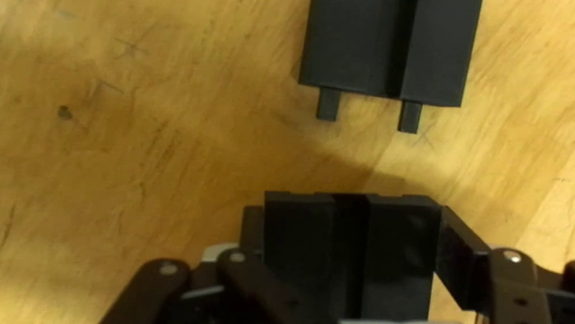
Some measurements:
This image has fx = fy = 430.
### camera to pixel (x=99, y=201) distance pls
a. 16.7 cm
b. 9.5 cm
a

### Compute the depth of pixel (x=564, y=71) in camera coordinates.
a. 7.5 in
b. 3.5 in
a

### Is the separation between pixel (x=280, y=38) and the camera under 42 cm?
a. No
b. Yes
b

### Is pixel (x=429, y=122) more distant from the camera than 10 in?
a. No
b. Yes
a

